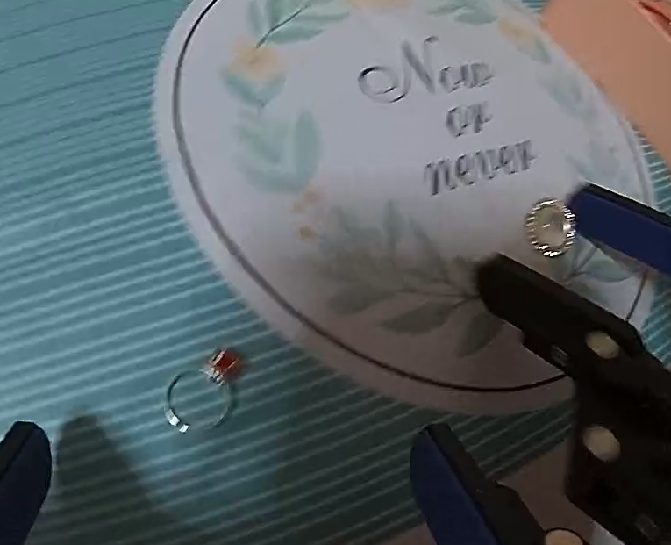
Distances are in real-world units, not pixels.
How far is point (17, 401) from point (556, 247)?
0.568ft

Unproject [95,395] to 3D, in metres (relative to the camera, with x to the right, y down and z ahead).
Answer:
(-0.059, 0.031, 0.122)

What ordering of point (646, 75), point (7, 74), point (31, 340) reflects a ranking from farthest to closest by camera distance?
1. point (646, 75)
2. point (7, 74)
3. point (31, 340)

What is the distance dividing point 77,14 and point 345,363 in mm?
154

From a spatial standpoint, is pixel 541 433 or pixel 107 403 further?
pixel 541 433

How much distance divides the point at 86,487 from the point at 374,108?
14.6 cm

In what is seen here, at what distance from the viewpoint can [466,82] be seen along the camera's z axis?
19.7 centimetres

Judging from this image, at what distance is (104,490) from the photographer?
0.376ft

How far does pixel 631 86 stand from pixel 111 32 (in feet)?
0.724

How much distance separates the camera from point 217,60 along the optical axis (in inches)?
6.73

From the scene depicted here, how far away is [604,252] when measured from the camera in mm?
185

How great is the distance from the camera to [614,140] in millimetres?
213

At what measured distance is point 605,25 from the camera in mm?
204

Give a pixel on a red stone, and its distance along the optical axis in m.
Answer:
(203, 390), 0.130 m

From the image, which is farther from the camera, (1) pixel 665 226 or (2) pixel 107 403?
(1) pixel 665 226

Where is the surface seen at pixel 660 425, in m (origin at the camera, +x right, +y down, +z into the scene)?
(0.075, 0.033, 0.103)

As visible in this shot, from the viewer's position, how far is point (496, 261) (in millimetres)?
152

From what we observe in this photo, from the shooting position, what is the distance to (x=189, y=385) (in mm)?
130
